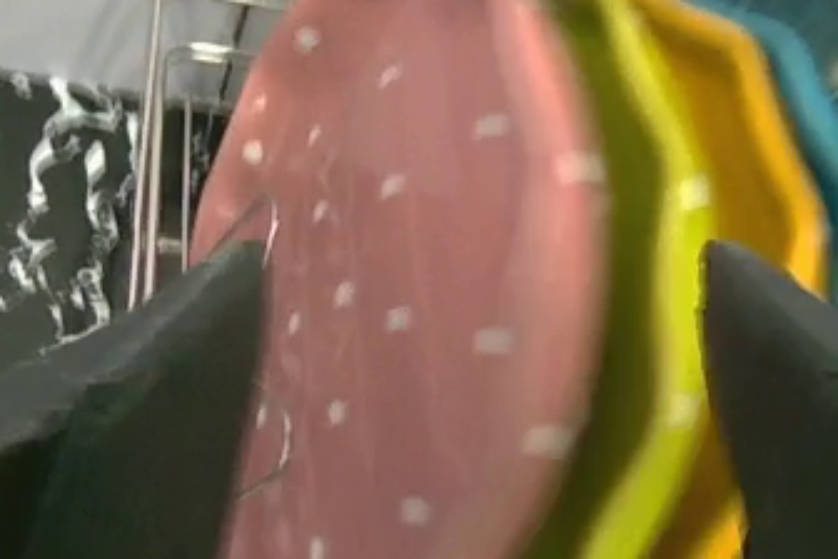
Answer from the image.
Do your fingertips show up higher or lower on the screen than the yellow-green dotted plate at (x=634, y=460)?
Higher.
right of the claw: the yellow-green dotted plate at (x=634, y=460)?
Yes.
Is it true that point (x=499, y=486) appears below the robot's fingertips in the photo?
Yes.
